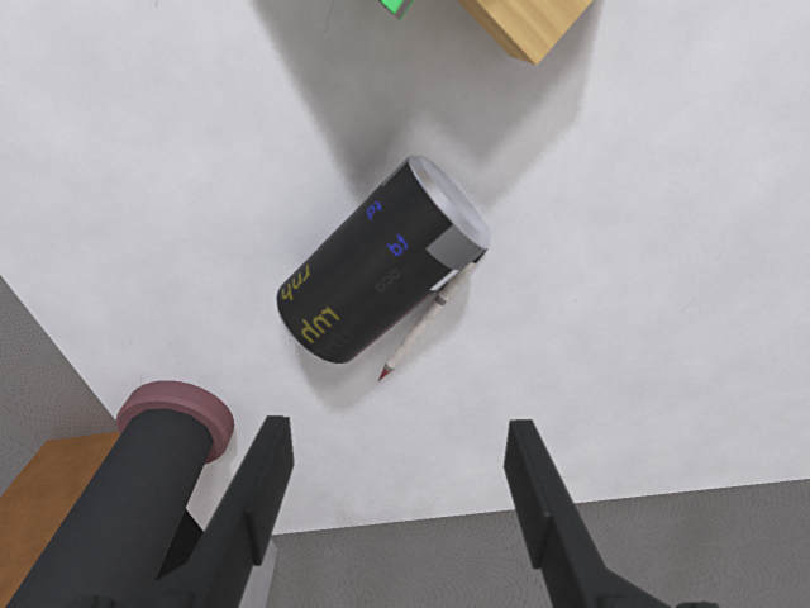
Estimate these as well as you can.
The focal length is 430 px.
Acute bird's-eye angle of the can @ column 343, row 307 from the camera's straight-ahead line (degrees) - 47 deg
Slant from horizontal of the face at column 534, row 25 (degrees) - 0 deg
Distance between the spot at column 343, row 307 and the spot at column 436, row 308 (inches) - 3.5 inches
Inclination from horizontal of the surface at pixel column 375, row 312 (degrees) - 13 deg
